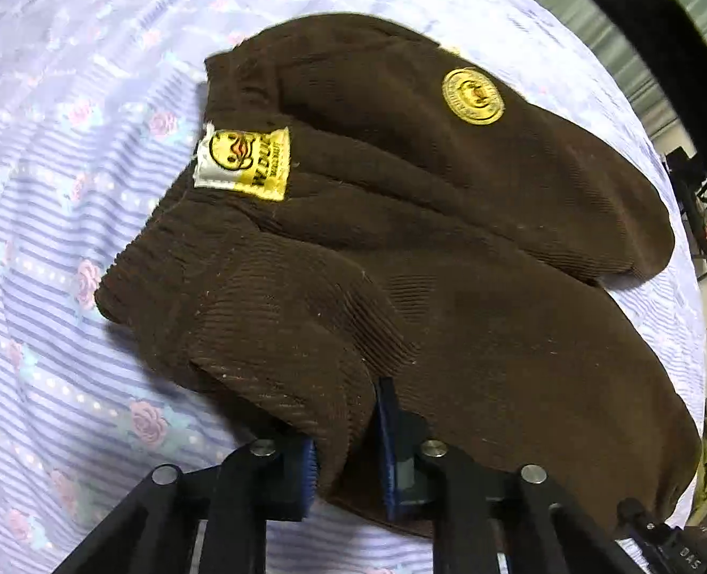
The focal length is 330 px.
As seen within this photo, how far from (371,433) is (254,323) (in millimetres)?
52

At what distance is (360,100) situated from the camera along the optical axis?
0.145 m

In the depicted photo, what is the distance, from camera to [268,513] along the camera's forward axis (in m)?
0.061

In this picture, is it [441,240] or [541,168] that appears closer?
[441,240]

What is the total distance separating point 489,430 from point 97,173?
0.237 metres

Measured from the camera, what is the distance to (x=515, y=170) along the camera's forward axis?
16.9 centimetres

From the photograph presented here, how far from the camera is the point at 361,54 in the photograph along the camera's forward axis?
149mm

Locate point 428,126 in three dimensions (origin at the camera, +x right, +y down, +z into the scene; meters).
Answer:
(0.039, -0.083, 0.151)

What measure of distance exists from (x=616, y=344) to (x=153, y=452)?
0.270m

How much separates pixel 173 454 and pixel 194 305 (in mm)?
66

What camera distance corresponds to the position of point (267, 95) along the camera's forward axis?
0.458 ft

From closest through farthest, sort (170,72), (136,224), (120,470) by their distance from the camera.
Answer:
(120,470), (136,224), (170,72)

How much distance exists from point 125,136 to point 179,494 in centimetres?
17.9

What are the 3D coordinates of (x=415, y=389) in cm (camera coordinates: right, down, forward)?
(2.6, 4.1, 12.7)

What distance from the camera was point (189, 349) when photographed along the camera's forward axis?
8.9 centimetres

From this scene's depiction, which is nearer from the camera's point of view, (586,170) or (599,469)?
(599,469)

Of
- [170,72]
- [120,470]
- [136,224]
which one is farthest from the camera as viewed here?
[170,72]

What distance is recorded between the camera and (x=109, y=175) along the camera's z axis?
12.9cm

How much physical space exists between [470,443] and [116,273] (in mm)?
163

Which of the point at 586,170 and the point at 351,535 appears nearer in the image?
the point at 351,535

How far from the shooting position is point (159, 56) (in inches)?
6.22

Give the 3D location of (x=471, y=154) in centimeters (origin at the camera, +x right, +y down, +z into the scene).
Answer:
(6.5, -7.2, 16.0)

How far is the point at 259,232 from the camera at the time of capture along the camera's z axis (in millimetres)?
115
